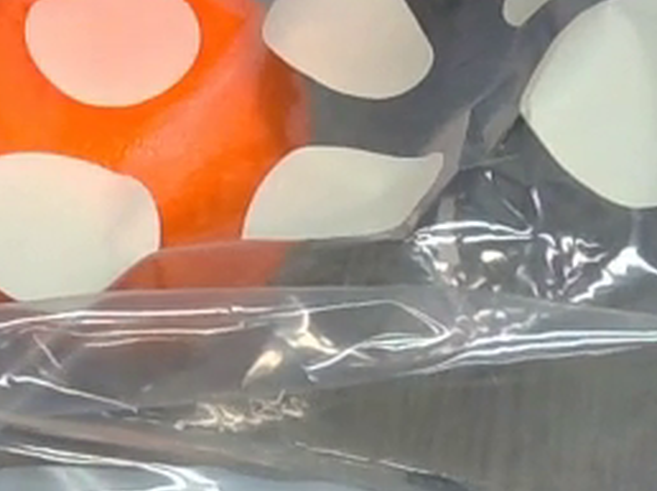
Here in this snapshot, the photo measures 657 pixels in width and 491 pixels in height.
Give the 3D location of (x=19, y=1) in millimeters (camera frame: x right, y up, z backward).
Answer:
(-53, 42, -170)

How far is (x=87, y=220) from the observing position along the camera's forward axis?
142 mm

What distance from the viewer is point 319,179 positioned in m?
0.14

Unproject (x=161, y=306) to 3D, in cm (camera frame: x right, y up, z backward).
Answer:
(-2.2, -0.8, -12.7)

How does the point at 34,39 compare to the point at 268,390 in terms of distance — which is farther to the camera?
the point at 34,39

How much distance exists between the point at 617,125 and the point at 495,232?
0.02m

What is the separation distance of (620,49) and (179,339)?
2.60 inches

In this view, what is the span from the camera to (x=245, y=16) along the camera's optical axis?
17.4cm

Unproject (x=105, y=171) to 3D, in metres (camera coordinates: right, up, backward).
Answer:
(-0.033, 0.011, -0.148)

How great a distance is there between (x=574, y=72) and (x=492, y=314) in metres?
0.03

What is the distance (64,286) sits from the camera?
0.442ft

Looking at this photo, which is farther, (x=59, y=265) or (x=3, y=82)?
(x=3, y=82)

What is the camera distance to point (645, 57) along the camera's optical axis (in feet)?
0.44

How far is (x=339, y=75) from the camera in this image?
0.529ft

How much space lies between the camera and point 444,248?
133mm

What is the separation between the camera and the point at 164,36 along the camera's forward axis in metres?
0.17

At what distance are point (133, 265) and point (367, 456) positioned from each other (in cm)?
7.1

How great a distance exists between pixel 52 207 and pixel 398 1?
0.07 meters

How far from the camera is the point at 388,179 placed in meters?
0.14

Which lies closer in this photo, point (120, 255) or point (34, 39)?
point (120, 255)
